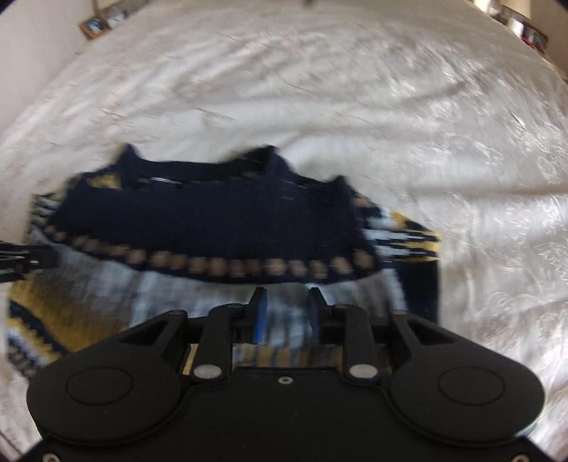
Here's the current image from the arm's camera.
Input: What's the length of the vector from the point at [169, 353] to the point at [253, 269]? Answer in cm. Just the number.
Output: 11.5
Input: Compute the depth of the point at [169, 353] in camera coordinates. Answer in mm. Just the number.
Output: 64
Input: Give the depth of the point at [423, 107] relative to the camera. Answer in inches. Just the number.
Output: 11.1
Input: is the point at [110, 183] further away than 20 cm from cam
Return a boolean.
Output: True
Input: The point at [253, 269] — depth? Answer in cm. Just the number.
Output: 17.9
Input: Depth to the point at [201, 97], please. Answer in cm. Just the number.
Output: 31.0
